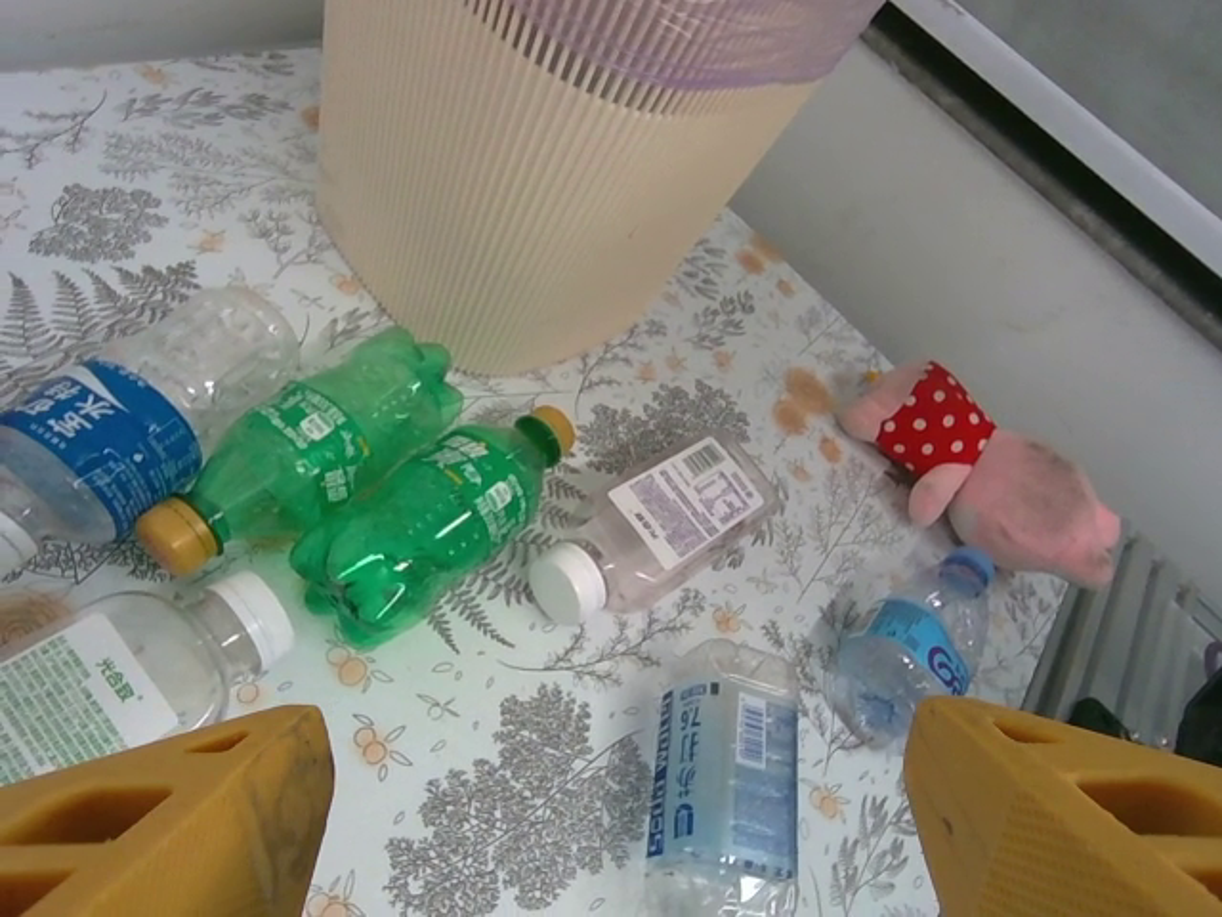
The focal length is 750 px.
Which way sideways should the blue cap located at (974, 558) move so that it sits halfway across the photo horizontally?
left
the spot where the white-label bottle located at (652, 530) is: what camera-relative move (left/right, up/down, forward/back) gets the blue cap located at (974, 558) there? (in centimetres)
22.4 left, 3.0 up, 10.5 back
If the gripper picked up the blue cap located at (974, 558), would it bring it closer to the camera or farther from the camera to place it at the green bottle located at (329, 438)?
closer
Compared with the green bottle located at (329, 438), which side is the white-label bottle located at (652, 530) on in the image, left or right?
right
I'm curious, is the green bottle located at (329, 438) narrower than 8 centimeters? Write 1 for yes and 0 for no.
1
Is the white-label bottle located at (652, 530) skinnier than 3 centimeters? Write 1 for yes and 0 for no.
0
